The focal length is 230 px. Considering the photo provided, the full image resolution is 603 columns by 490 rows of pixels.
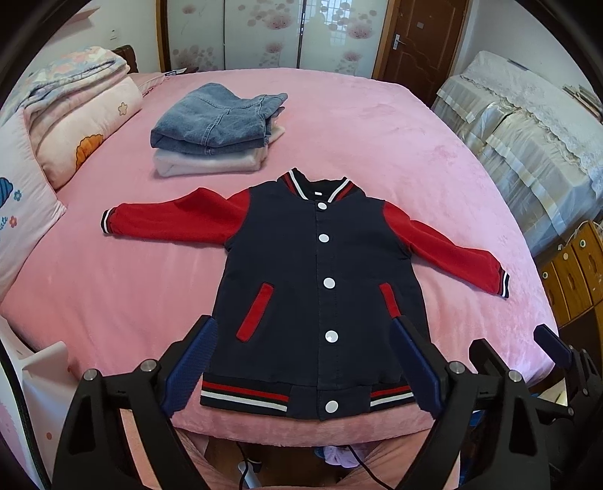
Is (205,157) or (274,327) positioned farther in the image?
(205,157)

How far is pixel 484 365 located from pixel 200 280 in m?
0.344

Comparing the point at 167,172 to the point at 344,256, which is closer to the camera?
the point at 344,256

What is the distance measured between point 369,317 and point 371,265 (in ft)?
0.292

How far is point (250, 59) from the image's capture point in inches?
60.50

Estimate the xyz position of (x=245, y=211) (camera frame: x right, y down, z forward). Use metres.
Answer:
(-0.094, -0.075, 0.383)

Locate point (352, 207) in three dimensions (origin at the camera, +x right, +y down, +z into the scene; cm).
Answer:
(9.6, -8.8, 41.8)

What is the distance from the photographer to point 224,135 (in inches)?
16.30

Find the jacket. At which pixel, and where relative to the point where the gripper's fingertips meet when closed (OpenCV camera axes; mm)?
(317,286), offset (24, 9, 192)

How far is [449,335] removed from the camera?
0.295 metres

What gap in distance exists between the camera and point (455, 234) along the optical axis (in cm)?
41.4

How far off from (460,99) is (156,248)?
2.052m

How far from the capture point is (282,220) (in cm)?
38.2

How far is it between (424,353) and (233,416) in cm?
25.4

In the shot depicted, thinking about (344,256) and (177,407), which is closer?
(177,407)

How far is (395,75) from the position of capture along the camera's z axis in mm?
1996

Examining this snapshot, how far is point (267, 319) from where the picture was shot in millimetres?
290

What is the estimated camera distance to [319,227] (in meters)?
0.386

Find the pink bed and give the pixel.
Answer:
(376, 125)
